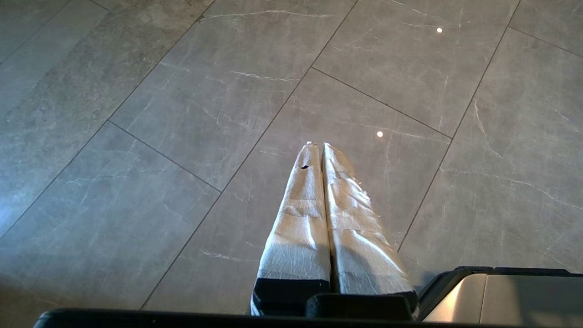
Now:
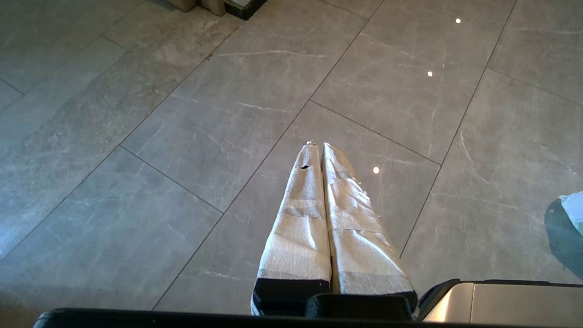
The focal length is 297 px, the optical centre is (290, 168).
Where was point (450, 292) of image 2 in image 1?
[461, 283]
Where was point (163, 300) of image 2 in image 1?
[163, 282]
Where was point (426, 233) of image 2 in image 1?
[433, 211]
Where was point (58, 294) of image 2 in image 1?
[58, 275]
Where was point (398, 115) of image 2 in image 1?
[407, 84]
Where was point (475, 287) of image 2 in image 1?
[488, 278]
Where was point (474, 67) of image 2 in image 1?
[494, 26]
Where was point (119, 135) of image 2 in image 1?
[107, 109]
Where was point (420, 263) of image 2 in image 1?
[425, 243]
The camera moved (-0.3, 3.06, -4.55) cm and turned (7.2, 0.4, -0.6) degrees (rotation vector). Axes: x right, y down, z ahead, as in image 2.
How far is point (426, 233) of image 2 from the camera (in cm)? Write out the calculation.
In image 1: (433, 211)
Lens distortion: small
Corrected for the turn = (433, 211) rotated by (-7.2, -0.4, 0.6) degrees = (434, 251)
Parallax in y = 251 - 233 = 18 px
Pixels from centre = 251 - 168 = 83 px
Depth = (focal length · move down - pixels from centre · move ahead) / parallax = (297 · 3.06 - 83 · (-4.55)) / 18 = (908.82 - (-377.65)) / 18 = 1286.47 / 18 = 71.5 cm
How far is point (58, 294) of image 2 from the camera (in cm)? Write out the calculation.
In image 1: (58, 275)
Lens distortion: small
Corrected for the turn = (58, 275) rotated by (-7.2, -0.4, 0.6) degrees = (40, 318)
Parallax in y = 318 - 294 = 24 px
Pixels from centre = 318 - 168 = 150 px
Depth = (focal length · move down - pixels from centre · move ahead) / parallax = (297 · 3.06 - 150 · (-4.55)) / 24 = (908.82 - (-682.5)) / 24 = 1591.32 / 24 = 66.3 cm
